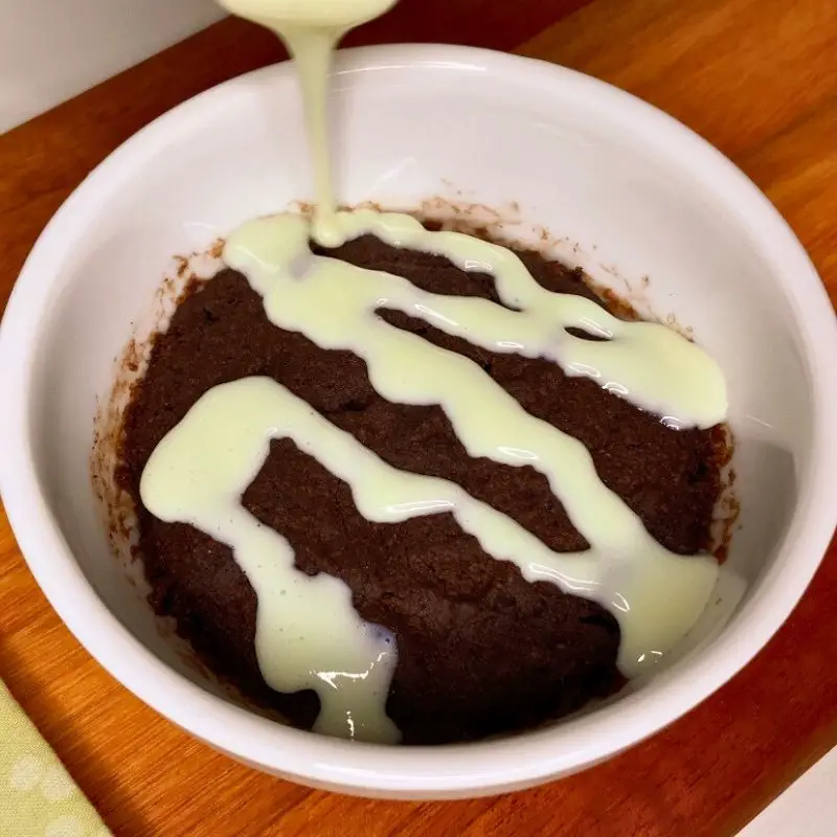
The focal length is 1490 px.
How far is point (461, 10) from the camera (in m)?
0.303
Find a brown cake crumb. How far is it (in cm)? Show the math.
Location: (420, 559)
Edges: (127, 412), (696, 550)
Apparent size = √((696 − 127)² + (550 − 412)²) = 585 px
True size ≈ 9.8 cm
Depth = focal length × true size ÷ apparent size = 1490 × 9.8 ÷ 585 = 25.0 cm
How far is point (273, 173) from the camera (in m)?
0.276
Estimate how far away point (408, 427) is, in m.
0.256
